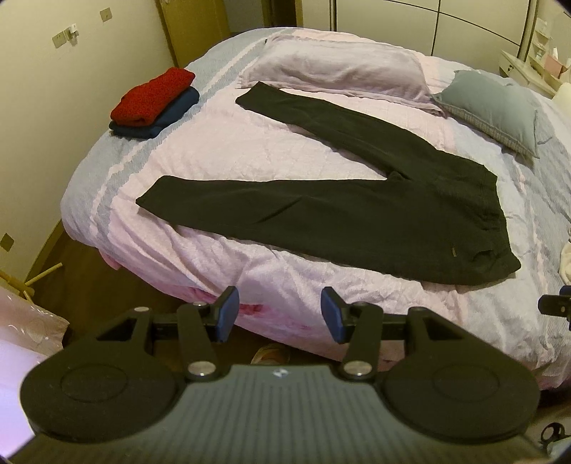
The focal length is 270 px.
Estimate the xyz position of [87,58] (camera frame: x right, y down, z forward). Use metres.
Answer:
(-1.187, -1.046, 1.024)

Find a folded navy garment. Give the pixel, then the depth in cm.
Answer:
(171, 114), 77.4 cm

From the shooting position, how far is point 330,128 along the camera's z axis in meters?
0.713

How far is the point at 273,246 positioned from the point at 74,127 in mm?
1608

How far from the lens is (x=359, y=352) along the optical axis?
68 millimetres

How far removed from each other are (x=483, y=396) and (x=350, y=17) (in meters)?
2.410

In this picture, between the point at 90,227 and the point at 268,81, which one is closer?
the point at 90,227

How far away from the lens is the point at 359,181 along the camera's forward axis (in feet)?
1.841

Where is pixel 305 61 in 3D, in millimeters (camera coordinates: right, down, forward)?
(80, -614, 829)

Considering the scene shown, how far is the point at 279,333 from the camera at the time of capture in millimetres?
654

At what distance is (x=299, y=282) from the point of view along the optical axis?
469 mm

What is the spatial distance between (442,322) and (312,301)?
39.1cm

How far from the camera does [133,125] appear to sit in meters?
0.719

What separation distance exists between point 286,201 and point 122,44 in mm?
1737

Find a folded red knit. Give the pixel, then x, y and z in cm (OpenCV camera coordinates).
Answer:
[152, 96], at (-42.5, -43.5, 71.1)

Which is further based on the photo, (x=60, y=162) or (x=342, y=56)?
(x=60, y=162)

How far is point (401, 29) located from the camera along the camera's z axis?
153.2 centimetres

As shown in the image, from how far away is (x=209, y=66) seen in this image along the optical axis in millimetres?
986

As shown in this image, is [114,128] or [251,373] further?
[114,128]
